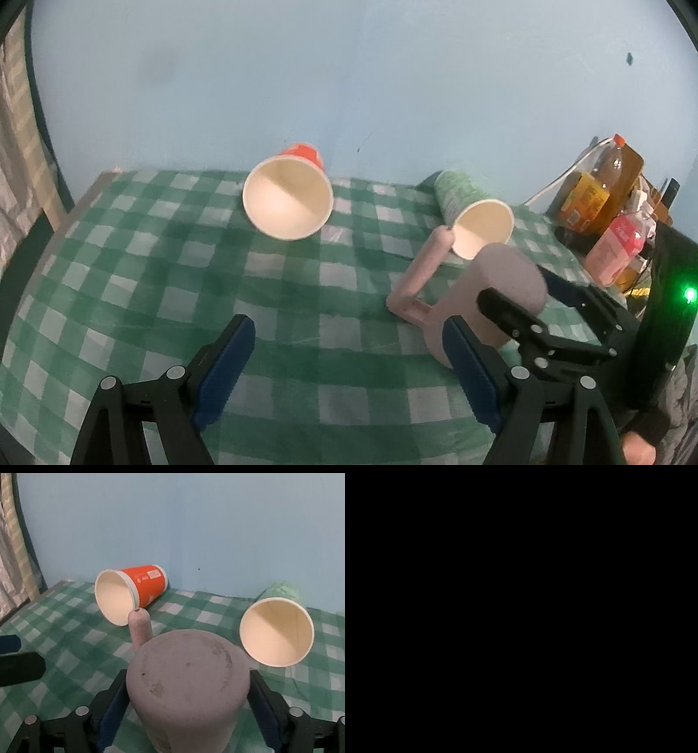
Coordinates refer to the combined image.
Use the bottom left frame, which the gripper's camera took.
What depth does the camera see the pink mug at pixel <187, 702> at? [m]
0.076
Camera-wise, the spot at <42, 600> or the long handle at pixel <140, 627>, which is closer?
long handle at pixel <140, 627>
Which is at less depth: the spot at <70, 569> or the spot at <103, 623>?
spot at <103, 623>
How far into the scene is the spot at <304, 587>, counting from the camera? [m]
0.276
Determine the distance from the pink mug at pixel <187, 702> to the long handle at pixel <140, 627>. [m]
0.079
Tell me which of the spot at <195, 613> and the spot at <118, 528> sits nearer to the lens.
spot at <195, 613>
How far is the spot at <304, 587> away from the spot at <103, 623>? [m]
0.350
